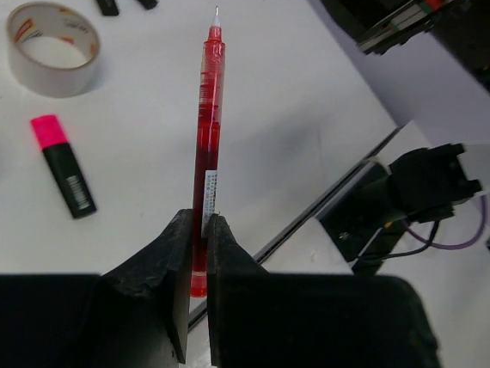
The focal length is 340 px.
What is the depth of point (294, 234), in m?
0.429
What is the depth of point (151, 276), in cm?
7.9
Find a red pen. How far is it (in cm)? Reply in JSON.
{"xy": [211, 75], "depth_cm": 13.5}
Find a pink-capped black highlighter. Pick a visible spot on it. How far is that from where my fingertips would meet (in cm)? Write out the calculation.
Where the fingertips would meet: pixel (201, 221), depth ≈ 14.9 cm
Pink-capped black highlighter: pixel (58, 155), depth ≈ 31.6 cm
Ahead = object depth − fingertip depth = 31.6 − 14.9 = 16.7 cm
Right of the fingertips ≈ -14.1 cm
Down from the fingertips ≈ -4.3 cm
Distance = √(ahead² + right² + down²) = √(16.7² + (-14.1)² + (-4.3)²) = 22.3 cm
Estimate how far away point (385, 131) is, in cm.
63.5
